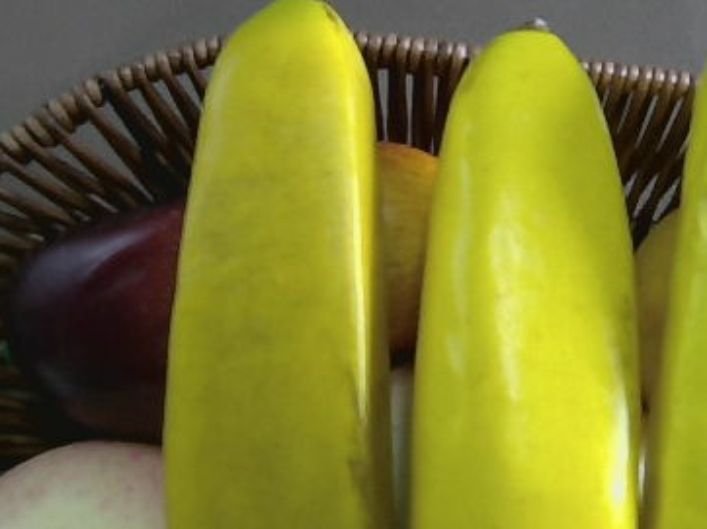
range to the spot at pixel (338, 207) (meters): 0.166
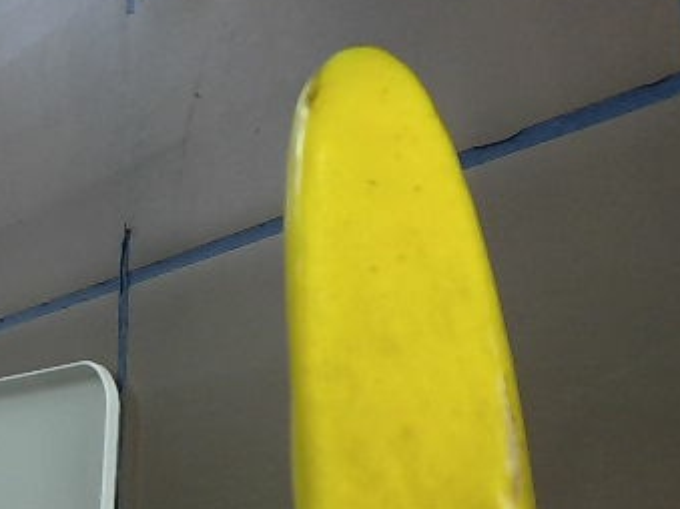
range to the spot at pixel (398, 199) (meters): 0.144
